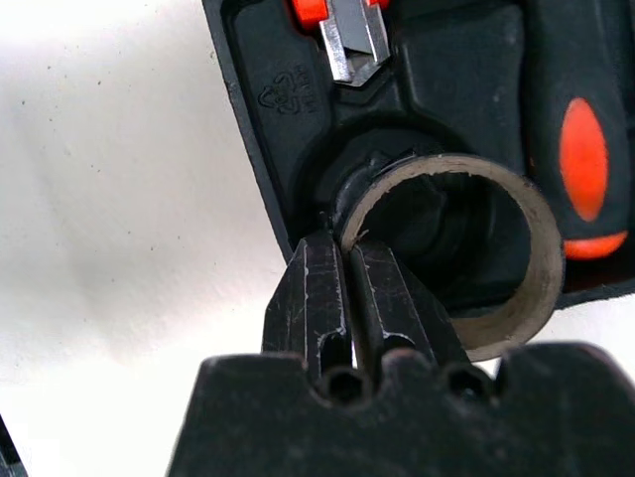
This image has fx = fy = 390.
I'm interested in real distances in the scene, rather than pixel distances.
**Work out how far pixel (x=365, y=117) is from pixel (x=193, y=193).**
~6 cm

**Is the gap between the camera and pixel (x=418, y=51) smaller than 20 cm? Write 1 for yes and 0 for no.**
1

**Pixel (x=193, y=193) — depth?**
~13 cm

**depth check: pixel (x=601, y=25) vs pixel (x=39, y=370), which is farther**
pixel (x=39, y=370)

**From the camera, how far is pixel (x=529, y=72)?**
~10 cm

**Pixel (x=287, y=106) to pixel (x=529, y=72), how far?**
~7 cm

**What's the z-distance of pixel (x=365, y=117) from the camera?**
~11 cm

